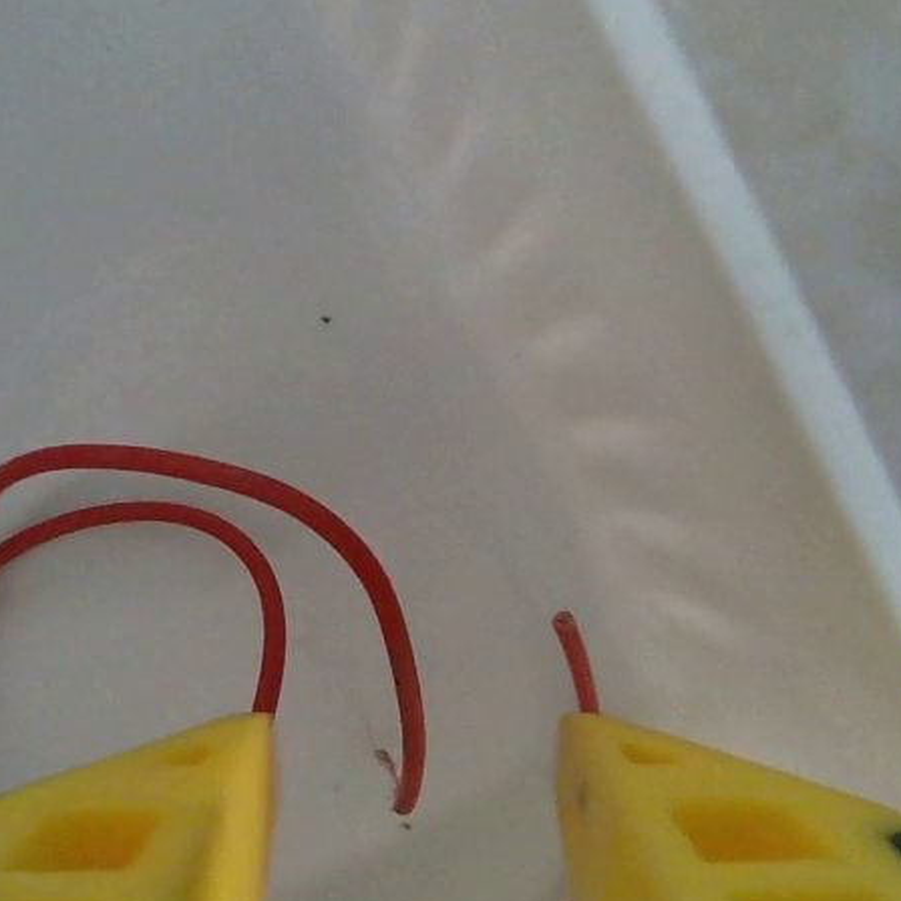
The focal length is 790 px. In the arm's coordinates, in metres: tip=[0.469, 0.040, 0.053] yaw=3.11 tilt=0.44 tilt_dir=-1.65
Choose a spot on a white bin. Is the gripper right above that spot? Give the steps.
White bin: at (401, 240)
Going straight down, the gripper lands at: (410, 662)
Gap right in the picture ≈ -0.001 m
Gap up in the picture ≈ 0.070 m
Picture right, in the arm's axes = (cos(yaw), sin(yaw)) = (cos(3.11), sin(3.11)) = (-1.000, 0.032)
Picture up, in the arm's axes = (-sin(yaw), cos(yaw)) = (-0.032, -1.000)
Move = gap right × picture right + gap up × picture up = -0.001 × (-1.000, 0.032) + 0.070 × (-0.032, -1.000) = (-0.001, -0.070) m
Goal = tip + move = (0.469, 0.040) + (-0.001, -0.070) = (0.468, -0.030) m
Distance to move = √((-0.001)² + (-0.070)²) = 0.070 m
Lined up (within 0.02 m)? 0.070 ≥ 0.02, so no
